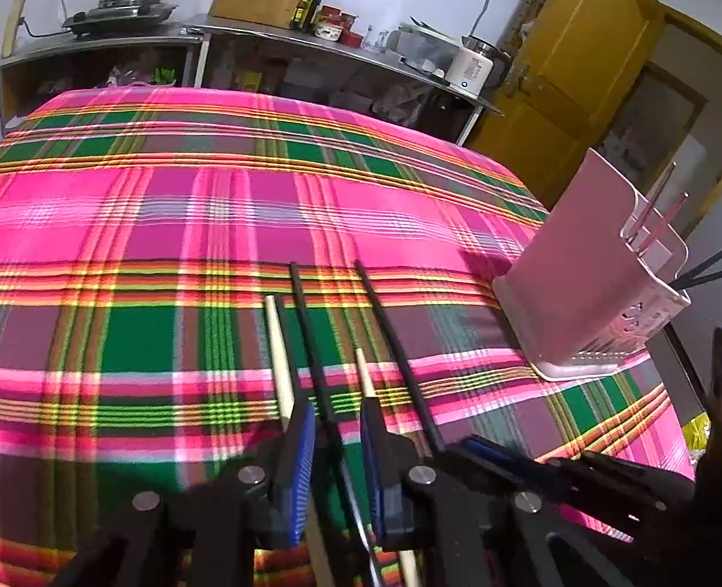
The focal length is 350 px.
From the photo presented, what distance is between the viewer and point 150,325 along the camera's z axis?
141 mm

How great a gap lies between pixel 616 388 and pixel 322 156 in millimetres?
362

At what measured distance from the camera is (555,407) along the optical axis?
0.204 meters

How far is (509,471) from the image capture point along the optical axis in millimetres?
130

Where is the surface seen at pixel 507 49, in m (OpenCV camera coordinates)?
(0.754, -1.237, 1.310)

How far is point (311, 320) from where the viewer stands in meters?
0.179

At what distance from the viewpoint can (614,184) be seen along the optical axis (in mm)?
168

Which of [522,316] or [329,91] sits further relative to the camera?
[329,91]

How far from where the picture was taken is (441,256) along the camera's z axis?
26.6 cm

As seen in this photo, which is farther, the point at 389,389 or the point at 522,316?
the point at 522,316

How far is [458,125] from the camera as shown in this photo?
51.20 inches

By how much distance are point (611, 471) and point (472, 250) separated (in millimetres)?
216

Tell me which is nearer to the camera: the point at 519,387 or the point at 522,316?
the point at 519,387

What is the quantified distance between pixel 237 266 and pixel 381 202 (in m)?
0.149

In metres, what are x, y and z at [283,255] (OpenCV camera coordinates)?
(-0.046, -0.023, 0.203)

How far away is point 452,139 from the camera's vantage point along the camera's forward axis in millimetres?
1342

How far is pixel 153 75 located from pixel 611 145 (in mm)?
3920

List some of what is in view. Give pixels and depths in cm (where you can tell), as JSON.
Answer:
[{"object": "plaid-covered counter", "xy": [119, 241], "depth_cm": 16.4}, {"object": "yellow door", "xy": [587, 55]}, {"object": "pink utensil holder", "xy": [579, 275], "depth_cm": 19.9}]
